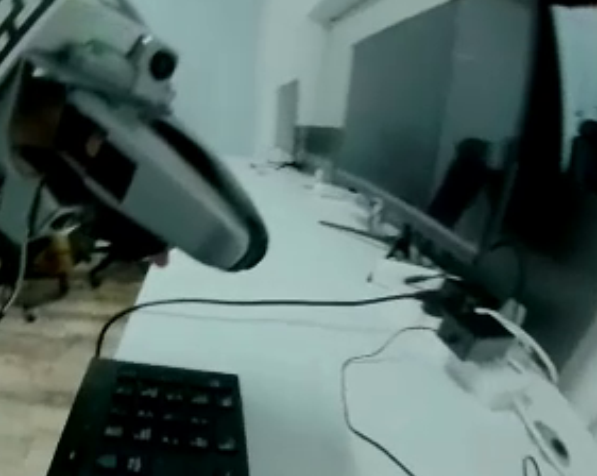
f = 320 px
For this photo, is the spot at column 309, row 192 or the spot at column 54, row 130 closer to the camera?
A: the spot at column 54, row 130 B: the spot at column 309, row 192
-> A
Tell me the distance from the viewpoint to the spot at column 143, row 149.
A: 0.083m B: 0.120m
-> B
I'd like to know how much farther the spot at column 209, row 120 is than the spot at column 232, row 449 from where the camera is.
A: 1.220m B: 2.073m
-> B
